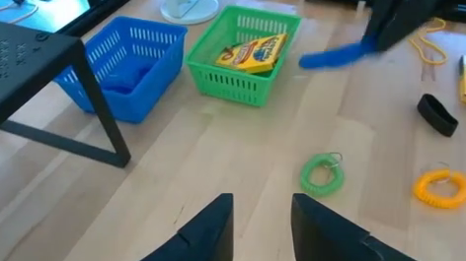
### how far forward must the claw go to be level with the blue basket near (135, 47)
About 40.2 cm.

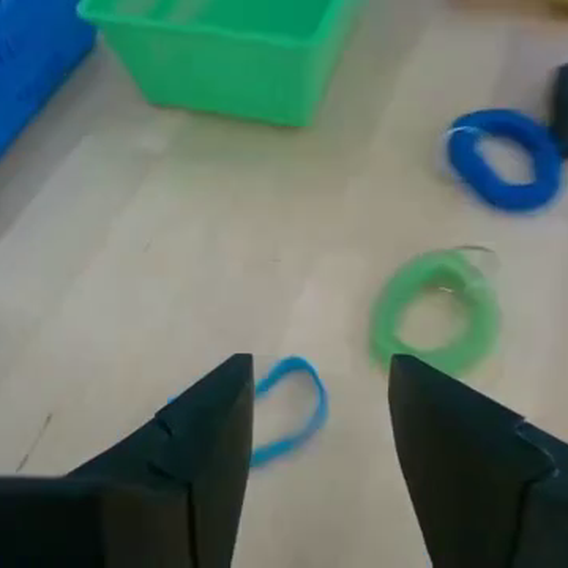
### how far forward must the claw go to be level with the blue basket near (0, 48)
About 16.1 cm.

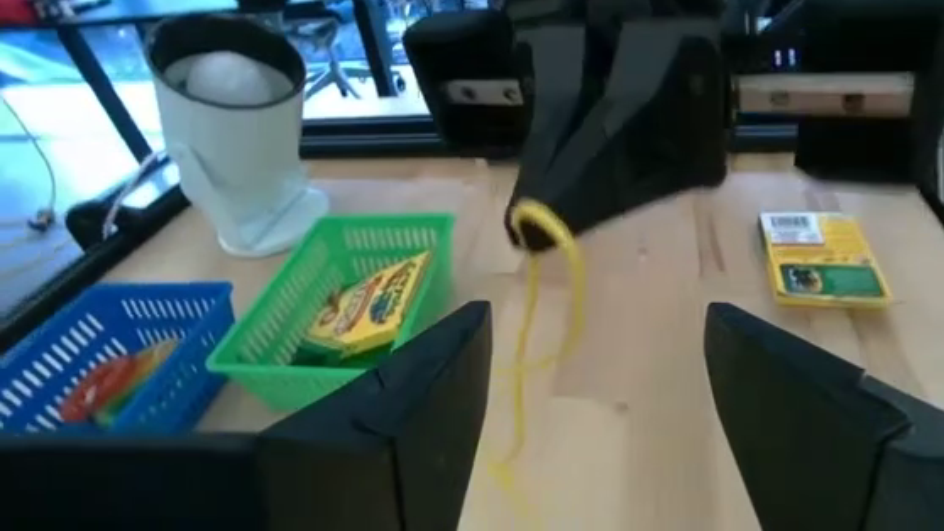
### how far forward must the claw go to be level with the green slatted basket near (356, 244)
About 30.7 cm.

